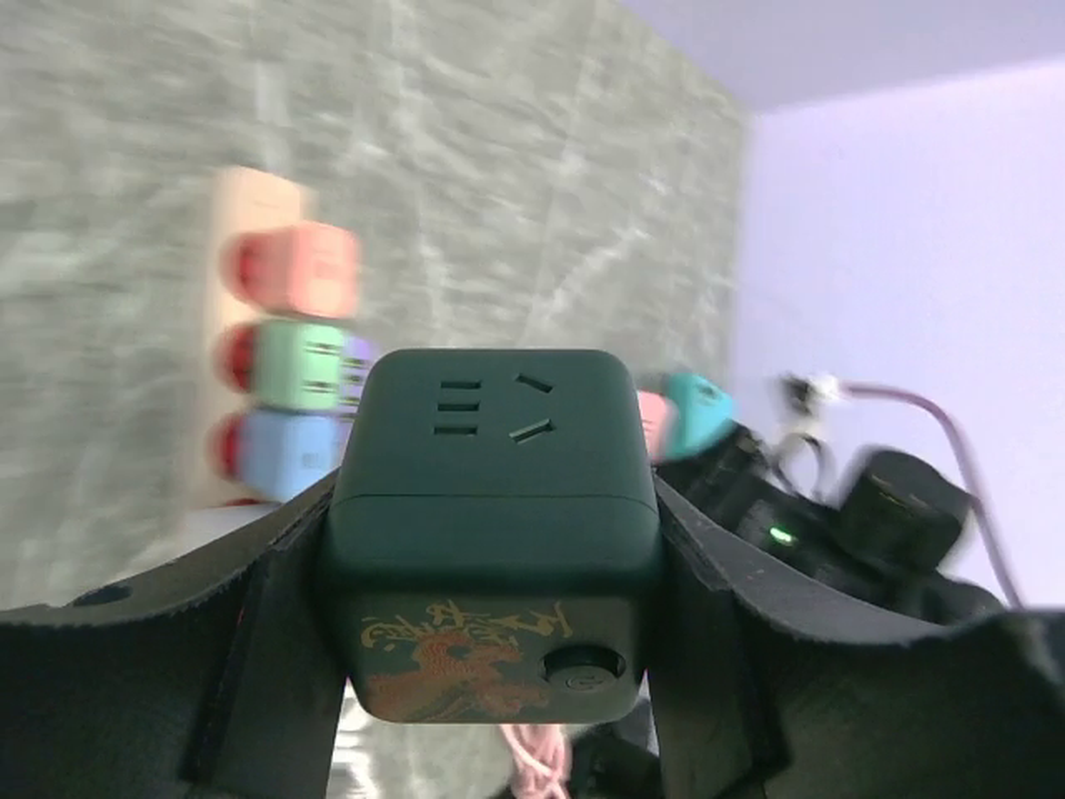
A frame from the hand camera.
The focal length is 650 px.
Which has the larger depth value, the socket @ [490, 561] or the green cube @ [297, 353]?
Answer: The green cube.
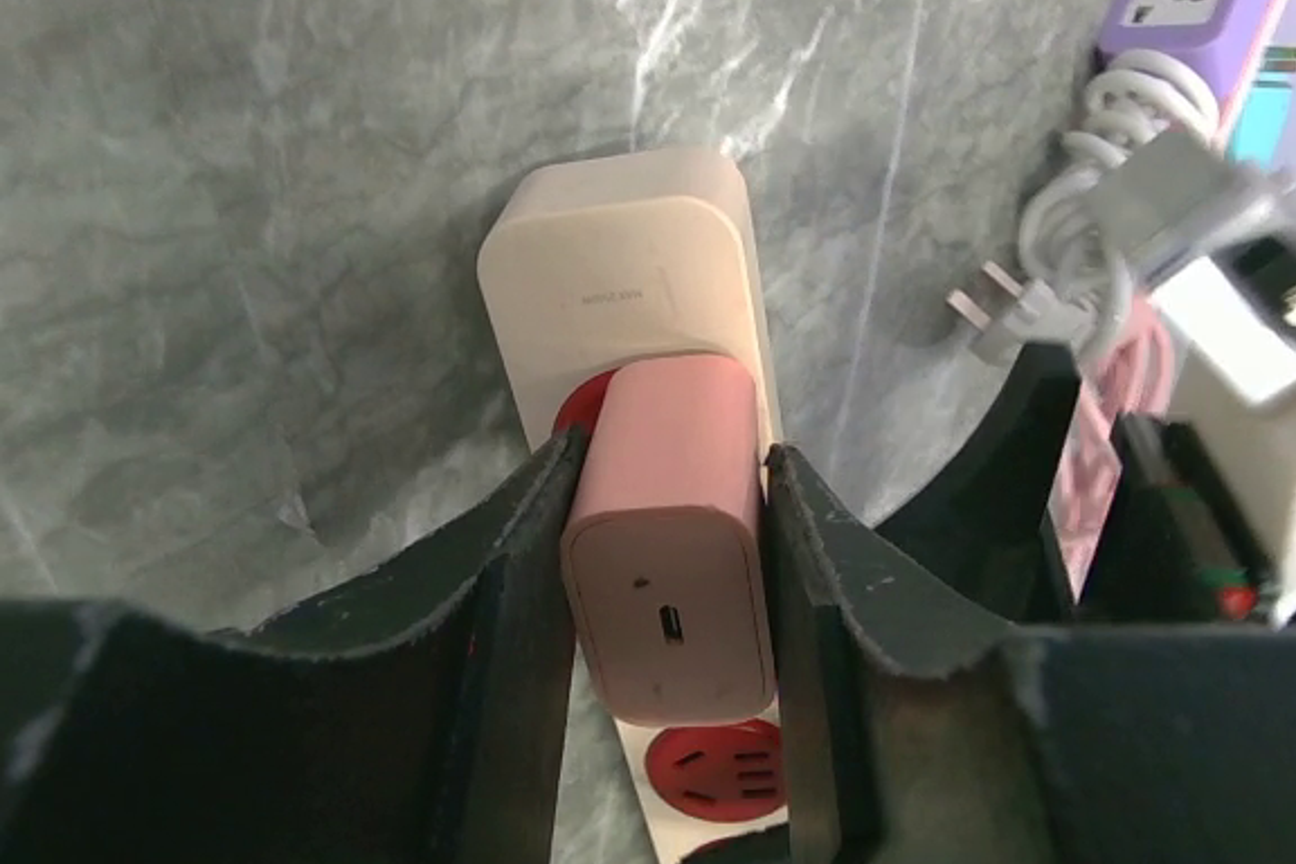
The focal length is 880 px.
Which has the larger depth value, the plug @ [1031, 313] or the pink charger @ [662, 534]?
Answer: The plug.
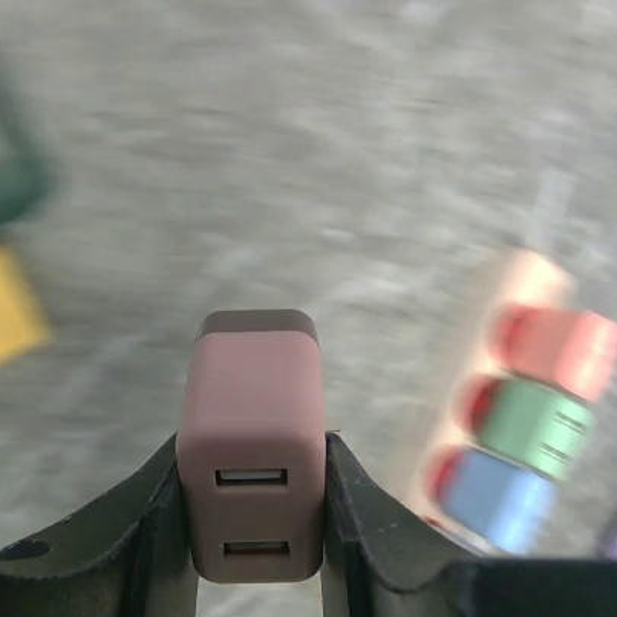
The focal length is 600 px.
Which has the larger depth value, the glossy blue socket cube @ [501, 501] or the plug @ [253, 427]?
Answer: The glossy blue socket cube.
